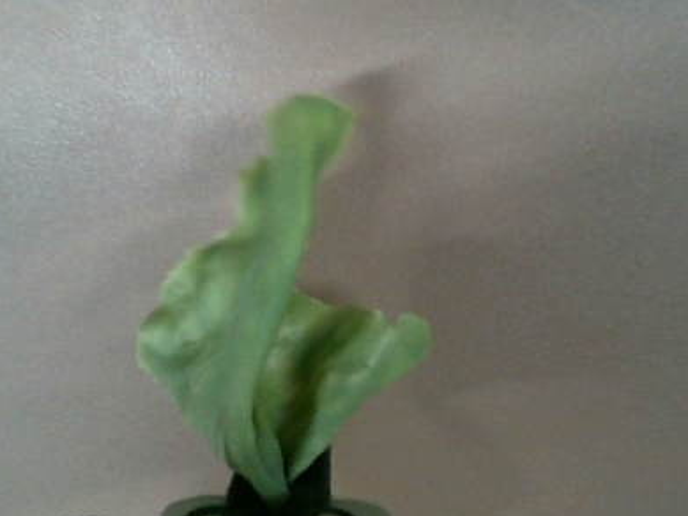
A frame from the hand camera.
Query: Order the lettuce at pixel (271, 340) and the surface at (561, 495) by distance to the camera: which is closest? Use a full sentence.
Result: Between the lettuce at pixel (271, 340) and the surface at (561, 495), the one closer to the camera is the lettuce at pixel (271, 340).
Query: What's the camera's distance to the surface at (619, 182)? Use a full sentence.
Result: The surface at (619, 182) lies at roughly 17.7 centimeters from the camera.
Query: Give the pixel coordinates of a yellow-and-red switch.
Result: I don't see a yellow-and-red switch.
